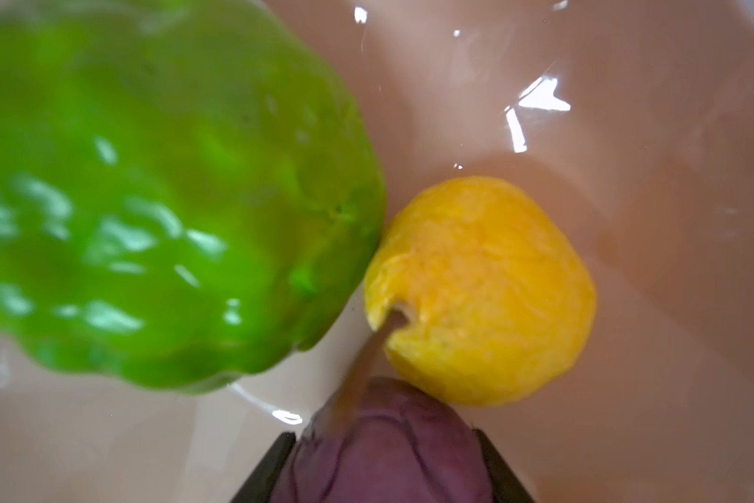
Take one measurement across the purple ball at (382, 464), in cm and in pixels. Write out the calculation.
Actual span ~ 4.4 cm
Opposite edges: (285, 464), (484, 464)
Apparent span = 484 - 285 = 199 px
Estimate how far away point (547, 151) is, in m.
0.08
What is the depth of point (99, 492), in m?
0.09
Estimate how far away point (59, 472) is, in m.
0.09
